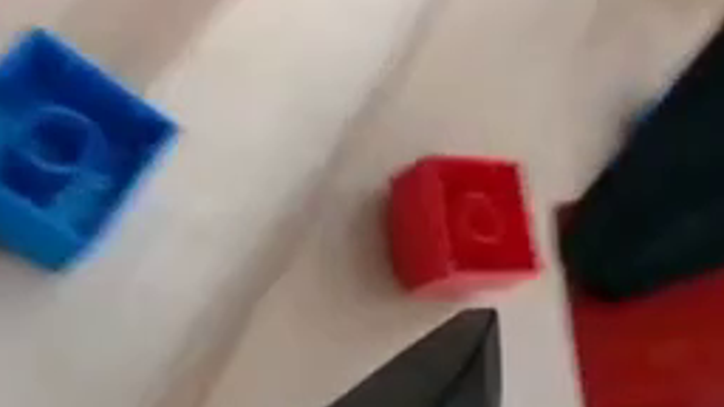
Question: Does the camera see point column 714, row 128 from a shorter distance than point column 46, row 100? True or false?
Answer: true

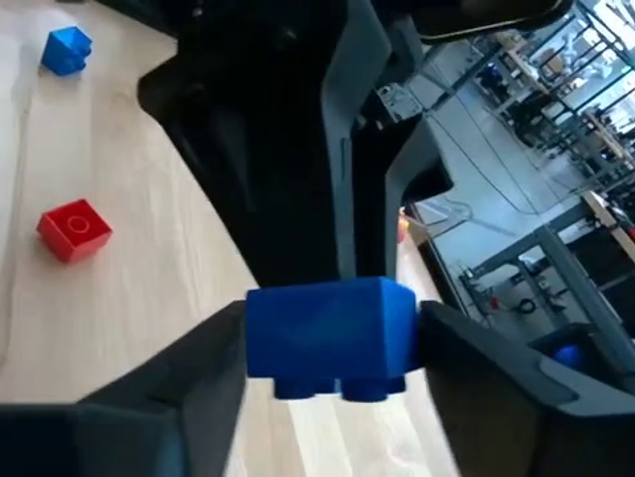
Question: Does the camera see point column 506, row 248 from a shorter distance than point column 598, row 309? True or false?
Answer: false

